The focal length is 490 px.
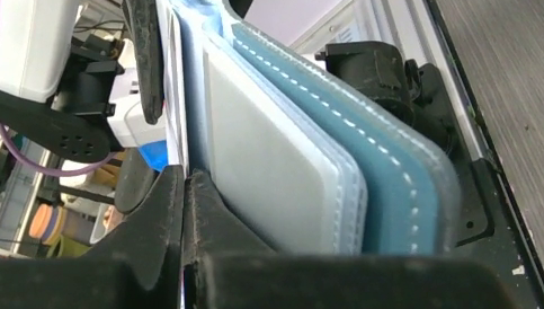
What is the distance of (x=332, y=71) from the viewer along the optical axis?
42.8 cm

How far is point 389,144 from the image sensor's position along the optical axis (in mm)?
82

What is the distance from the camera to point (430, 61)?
55.3 centimetres

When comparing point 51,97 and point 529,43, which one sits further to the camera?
point 529,43

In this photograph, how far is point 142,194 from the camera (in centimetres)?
155.8

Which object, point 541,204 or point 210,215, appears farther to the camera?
point 541,204

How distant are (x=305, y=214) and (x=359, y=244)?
11 mm

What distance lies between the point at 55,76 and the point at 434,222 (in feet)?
1.21

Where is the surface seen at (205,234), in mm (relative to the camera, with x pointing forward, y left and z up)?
(90, 13, -15)

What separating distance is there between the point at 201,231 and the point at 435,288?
2.39 inches

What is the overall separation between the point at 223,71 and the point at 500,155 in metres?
0.40

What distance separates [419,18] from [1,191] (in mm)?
3646

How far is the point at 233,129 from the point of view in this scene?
0.11m

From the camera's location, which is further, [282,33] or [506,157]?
[282,33]

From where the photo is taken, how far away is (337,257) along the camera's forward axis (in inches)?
1.43

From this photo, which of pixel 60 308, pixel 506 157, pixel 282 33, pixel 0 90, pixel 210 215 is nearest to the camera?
pixel 60 308

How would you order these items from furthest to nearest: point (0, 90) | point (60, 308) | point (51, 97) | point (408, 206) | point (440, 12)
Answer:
1. point (440, 12)
2. point (51, 97)
3. point (0, 90)
4. point (408, 206)
5. point (60, 308)

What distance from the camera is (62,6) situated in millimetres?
322

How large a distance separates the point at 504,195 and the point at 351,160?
406 mm

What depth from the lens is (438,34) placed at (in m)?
0.57

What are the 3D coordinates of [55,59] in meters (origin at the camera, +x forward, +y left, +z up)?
(0.362, 0.172, 0.075)

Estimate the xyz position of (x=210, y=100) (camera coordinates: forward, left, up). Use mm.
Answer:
(120, 16, 13)

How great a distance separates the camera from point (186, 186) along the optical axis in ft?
0.40
